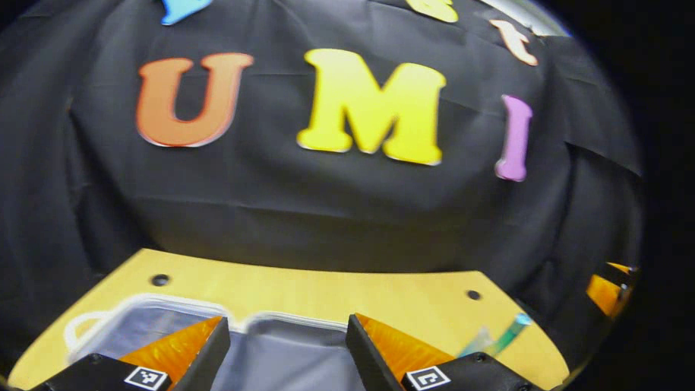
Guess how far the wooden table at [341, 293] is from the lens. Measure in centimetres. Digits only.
54.1
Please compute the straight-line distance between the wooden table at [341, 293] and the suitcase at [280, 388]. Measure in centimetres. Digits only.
32.1
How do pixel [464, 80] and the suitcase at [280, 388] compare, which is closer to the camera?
suitcase at [280, 388]
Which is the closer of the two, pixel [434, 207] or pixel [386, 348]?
pixel [386, 348]
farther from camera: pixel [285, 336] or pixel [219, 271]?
pixel [219, 271]
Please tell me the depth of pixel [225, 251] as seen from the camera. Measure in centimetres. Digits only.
55.3
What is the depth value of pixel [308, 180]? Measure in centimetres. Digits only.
55.4
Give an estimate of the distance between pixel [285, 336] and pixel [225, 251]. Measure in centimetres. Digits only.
32.7
